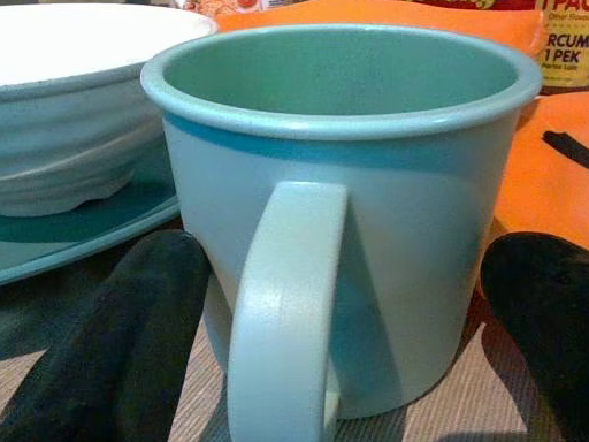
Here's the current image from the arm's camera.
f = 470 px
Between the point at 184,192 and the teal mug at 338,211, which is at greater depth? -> the point at 184,192
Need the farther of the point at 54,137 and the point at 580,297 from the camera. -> the point at 54,137
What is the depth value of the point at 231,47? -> approx. 128 millimeters
